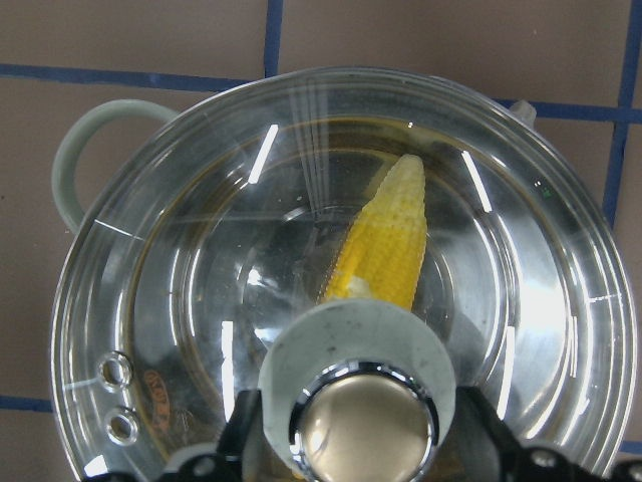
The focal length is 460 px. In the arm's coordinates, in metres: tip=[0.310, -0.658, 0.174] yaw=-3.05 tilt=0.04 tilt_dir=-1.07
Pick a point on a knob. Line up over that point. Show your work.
Knob: pixel (361, 426)
Going straight down, the gripper lands at: (358, 412)
Gap right in the picture ≈ 0.001 m
Gap up in the picture ≈ 0.006 m (as if seen from straight overhead; perspective puts the point's pixel below the landing spot)
Picture right, in the arm's axes = (cos(yaw), sin(yaw)) = (cos(-3.05), sin(-3.05)) = (-0.996, -0.091)
Picture up, in the arm's axes = (-sin(yaw), cos(yaw)) = (0.091, -0.996)
Move = gap right × picture right + gap up × picture up = 0.001 × (-0.996, -0.091) + 0.006 × (0.091, -0.996) = (0.000, -0.006) m
Target = tip + move = (0.310, -0.658) + (0.000, -0.006) = (0.310, -0.664) m
Distance to move = √(0.000² + (-0.006)²) = 0.006 m
Lined up before the move (within 0.02 m)? 0.006 < 0.02, so yes
